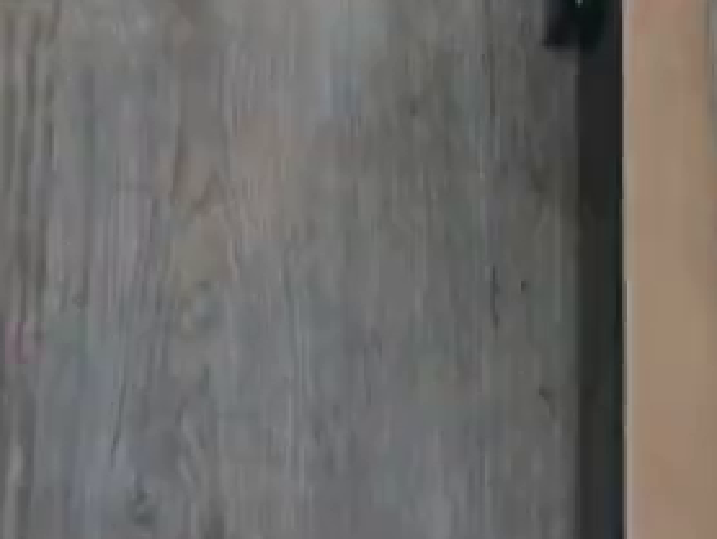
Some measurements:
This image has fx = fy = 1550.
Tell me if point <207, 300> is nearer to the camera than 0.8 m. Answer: Yes.
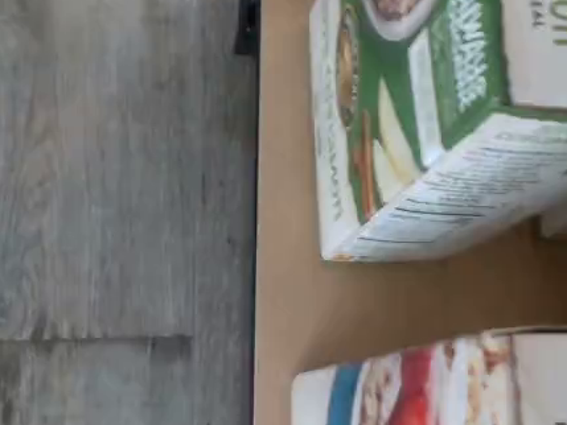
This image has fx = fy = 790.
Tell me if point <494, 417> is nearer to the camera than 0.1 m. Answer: No.
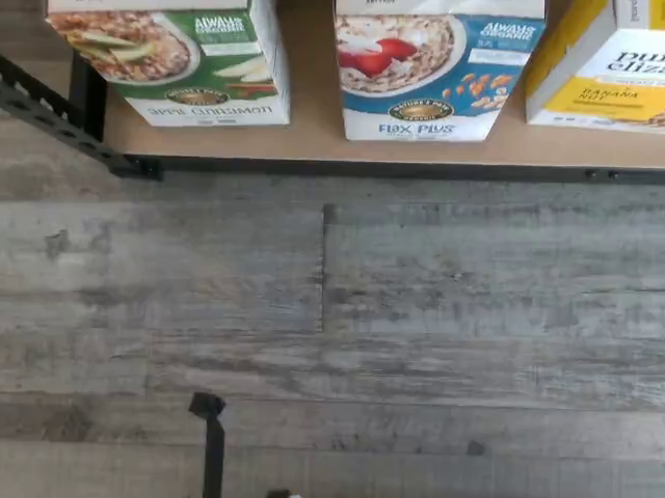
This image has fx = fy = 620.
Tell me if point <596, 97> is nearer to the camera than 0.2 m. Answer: No.
